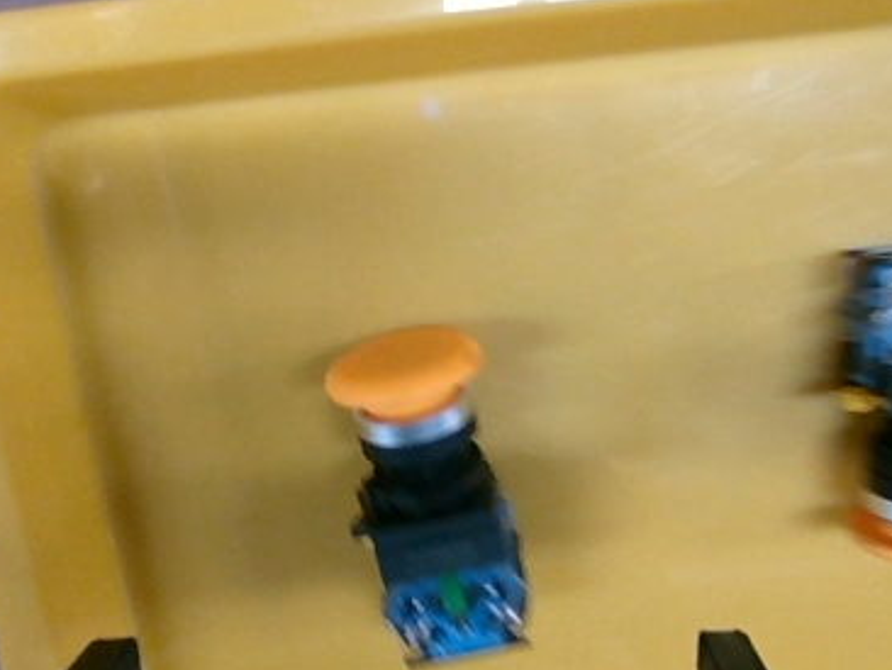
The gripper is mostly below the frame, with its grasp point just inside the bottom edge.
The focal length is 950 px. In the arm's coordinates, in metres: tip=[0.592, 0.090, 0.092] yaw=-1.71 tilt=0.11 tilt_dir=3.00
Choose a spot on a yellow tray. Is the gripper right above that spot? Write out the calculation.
Yellow tray: pixel (605, 157)
Where the gripper would land: (435, 499)
Gap right in the picture ≈ 0.042 m
Gap up in the picture ≈ 0.079 m
Picture right, in the arm's axes = (cos(yaw), sin(yaw)) = (cos(-1.71), sin(-1.71)) = (-0.139, -0.990)
Picture up, in the arm's axes = (-sin(yaw), cos(yaw)) = (0.990, -0.139)
Move = gap right × picture right + gap up × picture up = 0.042 × (-0.139, -0.990) + 0.079 × (0.990, -0.139) = (0.072, -0.053) m
Target = tip + move = (0.592, 0.090) + (0.072, -0.053) = (0.664, 0.037) m
Length of the move = √(0.072² + (-0.053)²) = 0.089 m
Lined up (within 0.02 m)? 0.089 ≥ 0.02, so no
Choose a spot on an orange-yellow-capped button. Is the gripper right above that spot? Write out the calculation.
Orange-yellow-capped button: pixel (398, 376)
Where the gripper would land: (435, 499)
Gap right in the picture ≈ -0.008 m
Gap up in the picture ≈ 0.030 m
Picture right, in the arm's axes = (cos(yaw), sin(yaw)) = (cos(-1.71), sin(-1.71)) = (-0.139, -0.990)
Picture up, in the arm's axes = (-sin(yaw), cos(yaw)) = (0.990, -0.139)
Move = gap right × picture right + gap up × picture up = -0.008 × (-0.139, -0.990) + 0.030 × (0.990, -0.139) = (0.031, 0.004) m
Target = tip + move = (0.592, 0.090) + (0.031, 0.004) = (0.623, 0.094) m
Length of the move = √(0.031² + 0.004²) = 0.031 m
Lined up (within 0.02 m)? 0.031 ≥ 0.02, so no
